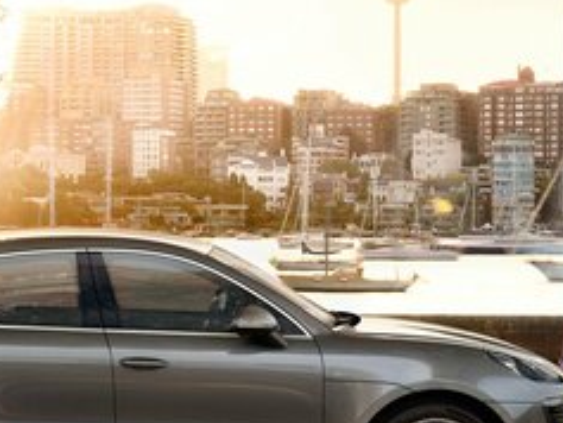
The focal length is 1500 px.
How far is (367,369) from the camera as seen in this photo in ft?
24.9

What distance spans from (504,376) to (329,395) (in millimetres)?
917

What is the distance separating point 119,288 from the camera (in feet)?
25.5

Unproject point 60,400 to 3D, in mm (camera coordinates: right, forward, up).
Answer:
(-1113, 7594, -953)

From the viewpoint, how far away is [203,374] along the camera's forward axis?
7571 mm

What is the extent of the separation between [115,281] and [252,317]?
31.1 inches

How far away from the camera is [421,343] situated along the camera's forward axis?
772 centimetres

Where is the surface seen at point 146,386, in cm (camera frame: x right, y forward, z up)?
(-68, 759, -88)

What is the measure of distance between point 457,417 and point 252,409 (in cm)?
104

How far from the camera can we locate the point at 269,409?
298 inches

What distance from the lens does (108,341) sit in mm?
7646

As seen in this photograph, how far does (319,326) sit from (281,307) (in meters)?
0.22

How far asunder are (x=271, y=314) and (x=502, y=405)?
4.14 feet

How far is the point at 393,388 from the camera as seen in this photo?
24.9ft

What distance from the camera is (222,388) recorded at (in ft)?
24.8

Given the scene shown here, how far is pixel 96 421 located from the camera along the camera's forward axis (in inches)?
298

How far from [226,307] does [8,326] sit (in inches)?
44.3

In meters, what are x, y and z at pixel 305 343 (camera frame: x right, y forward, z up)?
(0.12, 7.65, -0.67)
